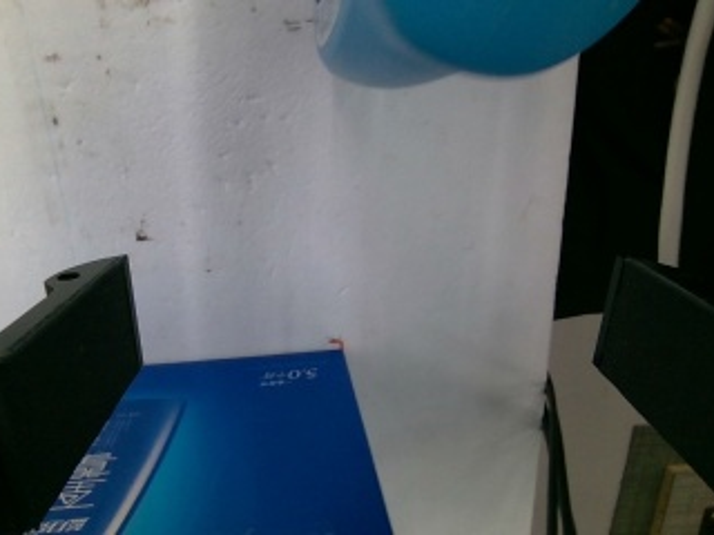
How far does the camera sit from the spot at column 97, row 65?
24.5 centimeters

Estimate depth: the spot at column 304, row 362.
29.5 centimeters

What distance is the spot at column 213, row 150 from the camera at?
26.6 centimeters

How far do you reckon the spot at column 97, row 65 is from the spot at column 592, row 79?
32.2 centimeters

